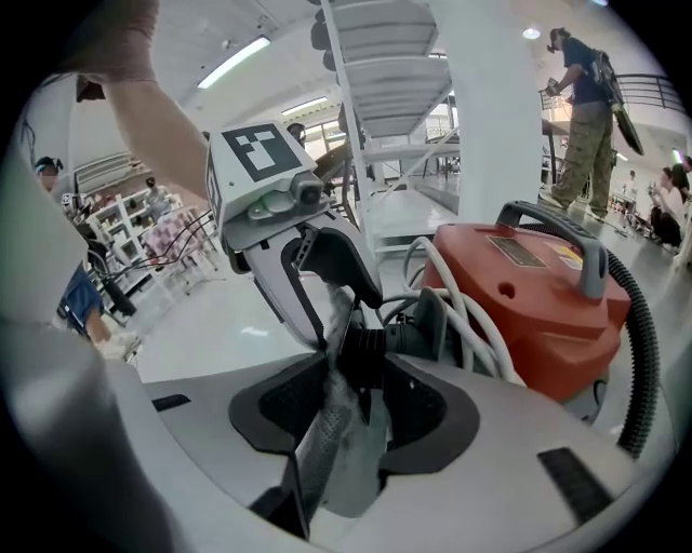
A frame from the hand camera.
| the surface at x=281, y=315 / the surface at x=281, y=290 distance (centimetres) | 1.8 |
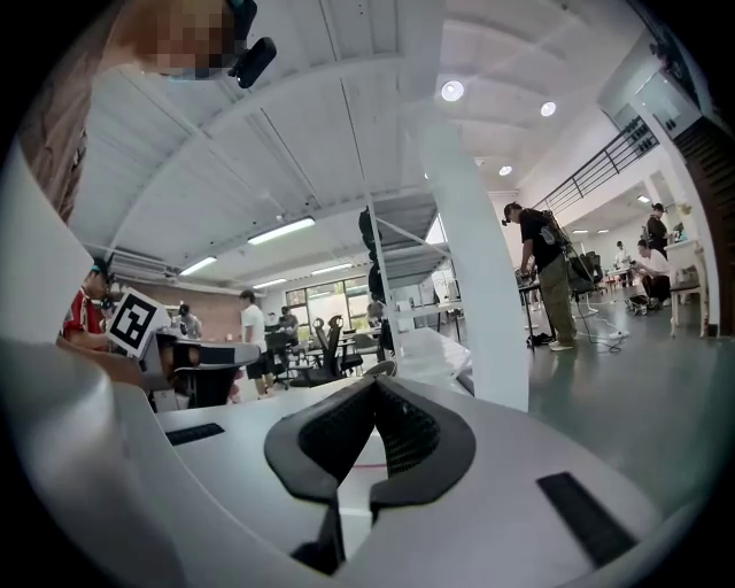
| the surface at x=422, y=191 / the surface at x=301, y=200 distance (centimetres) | 196.9 |
